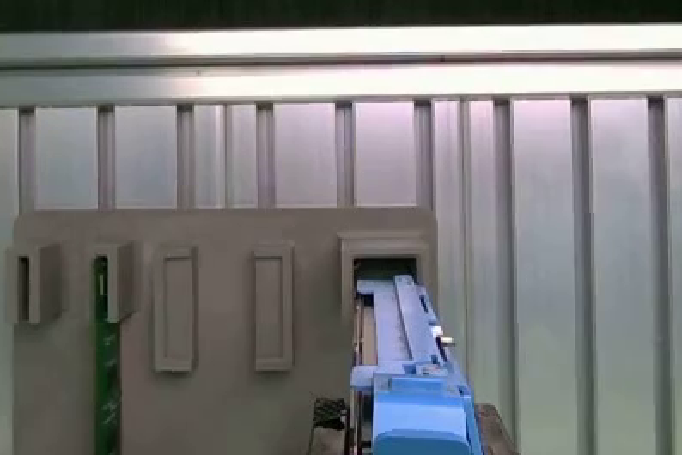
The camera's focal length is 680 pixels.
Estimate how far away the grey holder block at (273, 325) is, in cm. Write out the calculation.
Physical size ≈ 5.8 cm
Edge pixels: (272, 246), (274, 370)
Size in the image = sqrt((274 - 272)^2 + (370 - 246)^2) = 124 px
Distance = focal length * physical size / size in the image = 680 * 5.8 / 124 = 31.8 cm
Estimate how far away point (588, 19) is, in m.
1.163
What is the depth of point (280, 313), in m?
0.322
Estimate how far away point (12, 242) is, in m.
0.334
